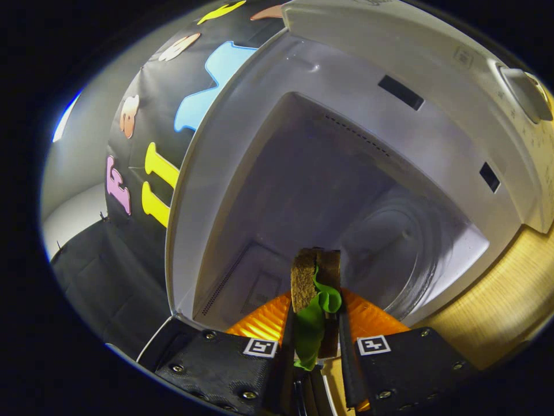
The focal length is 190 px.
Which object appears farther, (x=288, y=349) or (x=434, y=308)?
(x=434, y=308)

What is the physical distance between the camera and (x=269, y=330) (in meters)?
0.08

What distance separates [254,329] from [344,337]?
0.05 m

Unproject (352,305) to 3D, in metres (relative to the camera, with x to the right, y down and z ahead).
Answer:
(0.043, 0.069, 0.094)

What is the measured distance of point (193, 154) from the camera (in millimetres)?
95

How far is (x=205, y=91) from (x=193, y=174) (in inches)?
18.42

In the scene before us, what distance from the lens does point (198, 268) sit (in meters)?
0.13

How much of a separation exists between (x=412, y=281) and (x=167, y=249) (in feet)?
0.66

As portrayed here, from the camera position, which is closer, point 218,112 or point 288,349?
point 288,349

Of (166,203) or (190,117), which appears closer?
(190,117)

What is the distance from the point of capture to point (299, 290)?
10.4 centimetres

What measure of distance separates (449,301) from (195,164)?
0.23 meters

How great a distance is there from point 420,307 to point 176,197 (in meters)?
0.20

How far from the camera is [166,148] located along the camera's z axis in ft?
1.64

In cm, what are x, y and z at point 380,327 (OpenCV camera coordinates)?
(4.7, 6.9, 6.6)

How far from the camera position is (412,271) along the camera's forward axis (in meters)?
0.12

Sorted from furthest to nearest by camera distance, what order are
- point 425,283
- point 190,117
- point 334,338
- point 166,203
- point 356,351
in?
point 166,203 → point 190,117 → point 425,283 → point 334,338 → point 356,351

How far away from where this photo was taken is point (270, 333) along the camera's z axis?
0.07 metres

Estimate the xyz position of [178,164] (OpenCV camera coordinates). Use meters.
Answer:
(-0.303, -0.149, 0.503)

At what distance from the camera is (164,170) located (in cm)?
53.1

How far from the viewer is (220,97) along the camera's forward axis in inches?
3.11

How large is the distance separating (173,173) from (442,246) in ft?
2.10

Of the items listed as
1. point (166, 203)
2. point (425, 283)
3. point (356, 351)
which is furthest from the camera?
point (166, 203)
